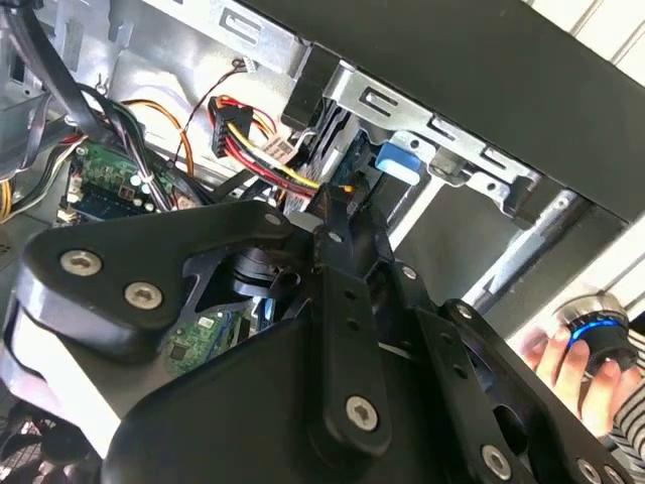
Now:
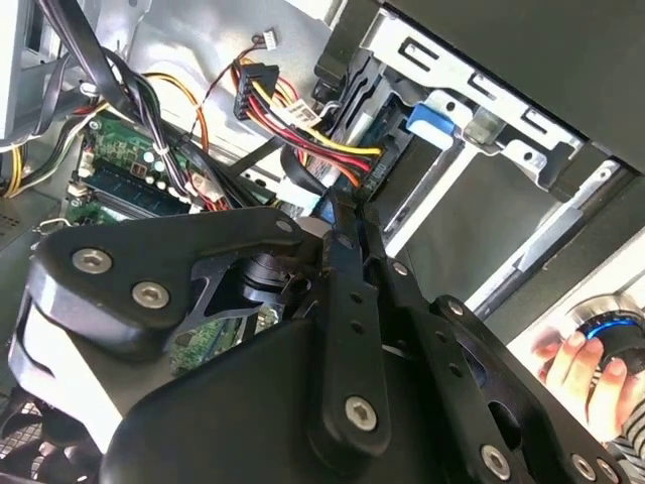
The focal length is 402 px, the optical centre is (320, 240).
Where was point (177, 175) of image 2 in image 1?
[163, 201]
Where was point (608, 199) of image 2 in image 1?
[566, 226]
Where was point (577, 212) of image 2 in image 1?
[540, 238]
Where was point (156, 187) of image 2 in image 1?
[144, 208]
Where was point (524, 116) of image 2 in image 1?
[483, 153]
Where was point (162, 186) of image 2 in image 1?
[150, 207]
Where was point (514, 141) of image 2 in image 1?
[477, 173]
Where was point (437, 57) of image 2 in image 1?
[397, 104]
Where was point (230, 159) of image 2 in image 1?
[216, 179]
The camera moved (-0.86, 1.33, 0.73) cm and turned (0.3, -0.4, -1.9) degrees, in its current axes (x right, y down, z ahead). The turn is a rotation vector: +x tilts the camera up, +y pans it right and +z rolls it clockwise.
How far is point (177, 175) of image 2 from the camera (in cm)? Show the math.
Same point in image 1: (163, 201)
Lens distortion: small
Without the rotation = (163, 201) rotated by (-0.3, 0.4, 1.9) degrees = (168, 198)
Shift in y = 198 − 175 = 23 px
Pixels from centre = 198 − 240 = -42 px
Depth = (focal length × move down − pixels from centre × move ahead) / shift = (402 × 1.33 − (-42) × 0.73) / 23 = (534.66 − (-30.66)) / 23 = 565.32 / 23 = 24.6 cm
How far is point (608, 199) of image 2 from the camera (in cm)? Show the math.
Same point in image 1: (566, 226)
Lens distortion: small
Without the rotation = (566, 226) rotated by (-0.3, 0.4, 1.9) degrees = (570, 236)
Shift in x = 570 − 608 = -38 px
Pixels from centre = 570 − 320 = 250 px
Depth = (focal length × move right − pixels from centre × move ahead) / shift = (402 × (-0.86) − 250 × 0.73) / (-38) = (-345.72 − 182.5) / (-38) = -528.22 / (-38) = 13.9 cm
